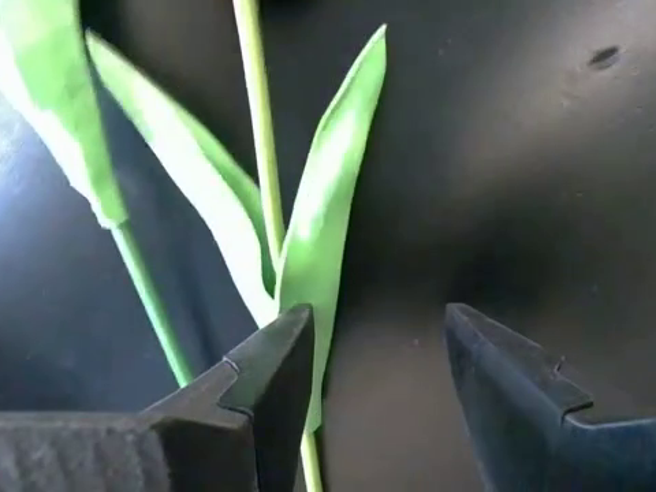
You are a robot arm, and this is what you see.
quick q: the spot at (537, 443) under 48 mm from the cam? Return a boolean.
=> false
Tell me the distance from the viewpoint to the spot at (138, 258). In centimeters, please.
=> 12.9 cm
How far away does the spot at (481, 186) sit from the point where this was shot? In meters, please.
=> 0.109 m
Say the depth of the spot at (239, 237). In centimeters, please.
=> 11.9 cm
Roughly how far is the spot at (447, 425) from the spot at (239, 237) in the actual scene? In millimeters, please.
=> 78 mm
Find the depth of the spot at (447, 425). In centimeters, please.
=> 12.3 cm
